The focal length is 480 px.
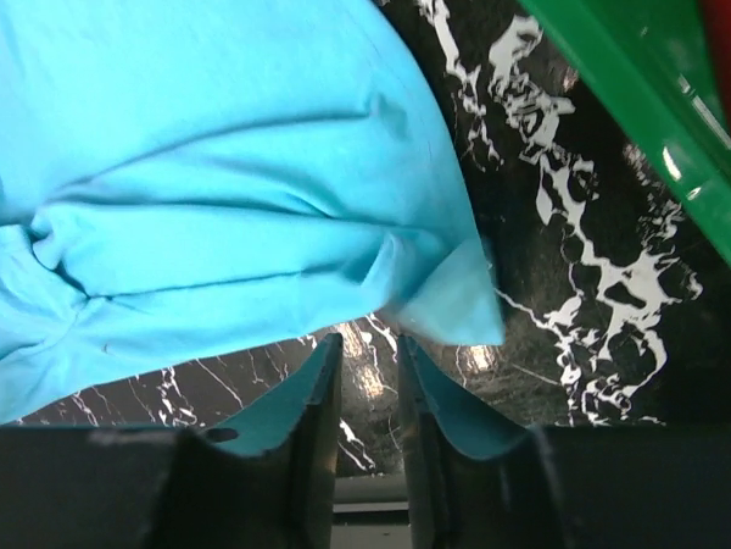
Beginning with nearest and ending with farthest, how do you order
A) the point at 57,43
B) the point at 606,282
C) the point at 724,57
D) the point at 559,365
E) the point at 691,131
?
the point at 691,131
the point at 724,57
the point at 606,282
the point at 559,365
the point at 57,43

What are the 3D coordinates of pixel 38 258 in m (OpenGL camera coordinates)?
(-0.240, 0.012, -0.351)

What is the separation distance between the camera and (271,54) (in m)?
0.23

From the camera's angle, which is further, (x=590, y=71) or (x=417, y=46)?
(x=417, y=46)

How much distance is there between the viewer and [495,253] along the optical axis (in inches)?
9.04

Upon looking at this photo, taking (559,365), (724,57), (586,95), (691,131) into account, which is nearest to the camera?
(691,131)

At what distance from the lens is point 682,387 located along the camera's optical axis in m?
0.22

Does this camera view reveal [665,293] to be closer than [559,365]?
Yes

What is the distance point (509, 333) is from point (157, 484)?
0.23 meters

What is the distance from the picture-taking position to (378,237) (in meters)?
0.24

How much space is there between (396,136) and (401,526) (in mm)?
270

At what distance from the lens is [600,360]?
22.9cm

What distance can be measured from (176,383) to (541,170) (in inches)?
12.41

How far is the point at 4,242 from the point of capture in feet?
1.17

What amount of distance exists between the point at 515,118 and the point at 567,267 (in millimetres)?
71

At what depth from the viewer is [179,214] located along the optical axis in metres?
0.29

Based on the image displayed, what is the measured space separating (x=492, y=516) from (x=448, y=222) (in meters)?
0.19

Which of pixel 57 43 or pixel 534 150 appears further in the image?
pixel 57 43

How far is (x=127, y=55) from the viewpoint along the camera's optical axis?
0.27 m

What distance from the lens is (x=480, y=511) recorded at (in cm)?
5.4

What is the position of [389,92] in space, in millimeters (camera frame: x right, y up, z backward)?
(11, 83, -218)

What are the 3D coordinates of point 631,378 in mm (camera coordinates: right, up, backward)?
(129, -50, -226)

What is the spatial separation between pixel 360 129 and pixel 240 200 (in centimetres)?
8.5
